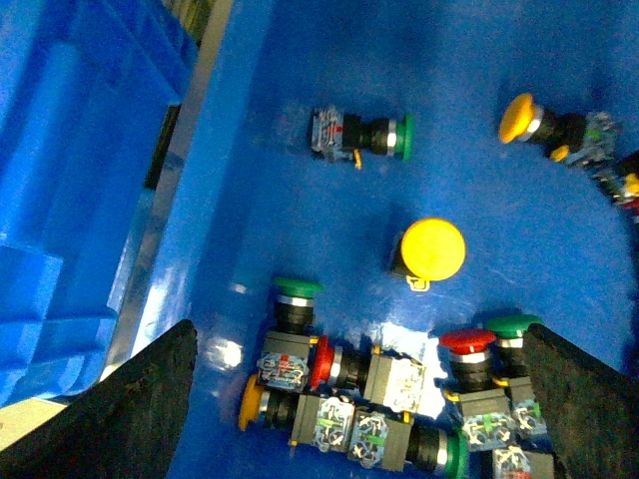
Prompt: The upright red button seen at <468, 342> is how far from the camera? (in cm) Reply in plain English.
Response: About 26 cm from the camera.

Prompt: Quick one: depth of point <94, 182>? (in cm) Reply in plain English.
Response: Roughly 25 cm from the viewpoint.

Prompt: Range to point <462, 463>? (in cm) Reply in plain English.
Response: Point <462, 463> sits about 24 cm away.

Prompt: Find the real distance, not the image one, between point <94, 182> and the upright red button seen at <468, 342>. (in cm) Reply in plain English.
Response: 26 cm

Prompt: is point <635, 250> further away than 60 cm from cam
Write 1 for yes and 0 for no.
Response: 0

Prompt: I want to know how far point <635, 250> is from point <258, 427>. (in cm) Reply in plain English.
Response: Best guess: 30 cm.

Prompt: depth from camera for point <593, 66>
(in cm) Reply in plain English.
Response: The depth is 31 cm.

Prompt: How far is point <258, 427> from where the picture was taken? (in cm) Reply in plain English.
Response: I'd estimate 27 cm.

